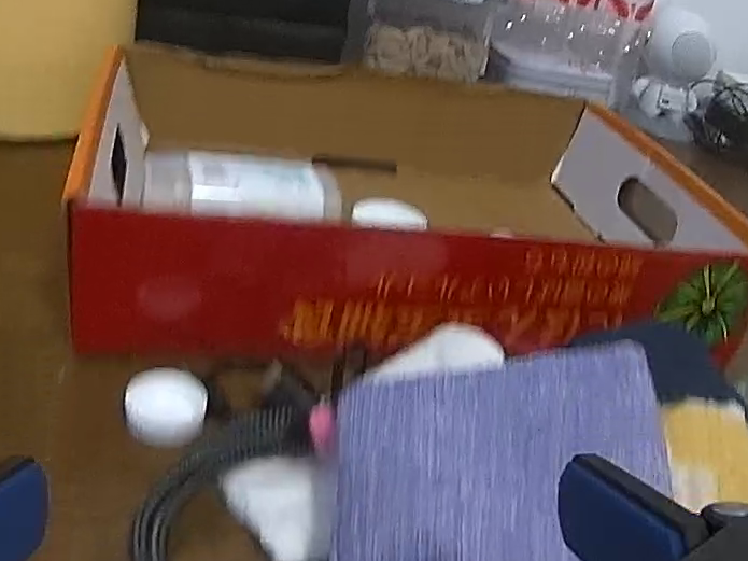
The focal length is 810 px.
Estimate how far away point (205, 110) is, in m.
0.50
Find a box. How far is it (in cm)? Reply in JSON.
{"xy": [527, 241], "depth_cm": 31.5}
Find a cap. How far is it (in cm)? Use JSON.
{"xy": [163, 402], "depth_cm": 28.7}
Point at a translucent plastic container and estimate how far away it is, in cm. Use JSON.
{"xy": [193, 183], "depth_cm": 32.2}
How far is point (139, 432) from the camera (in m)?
0.28
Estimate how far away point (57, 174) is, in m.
0.47
